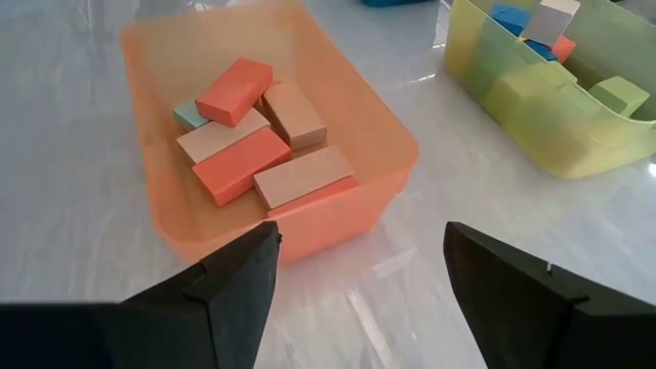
[request] In this image, how far are the gripper's fingertips from the orange plastic tray located at <180, 49>?
[reply] My estimate: 8.3 inches.
[request] In this image, how far are the gripper's fingertips from the green cube located at <620, 95>?
[reply] My estimate: 11.3 inches.
